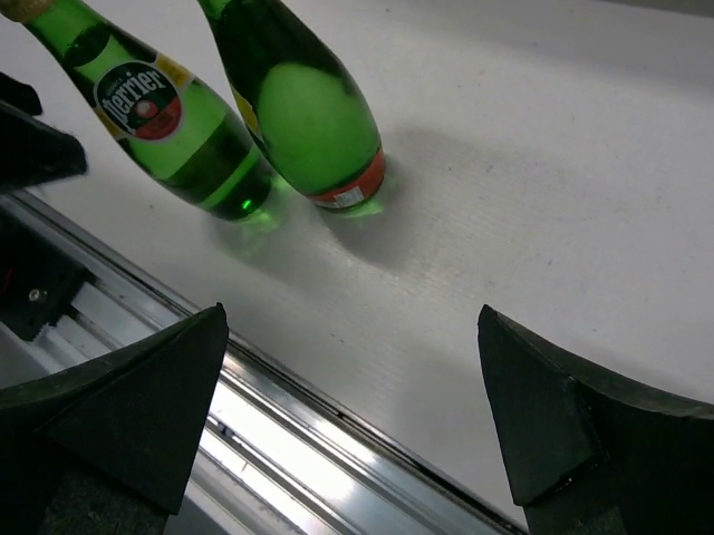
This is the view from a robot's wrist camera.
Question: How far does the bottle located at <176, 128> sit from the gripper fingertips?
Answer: Roughly 16.2 cm.

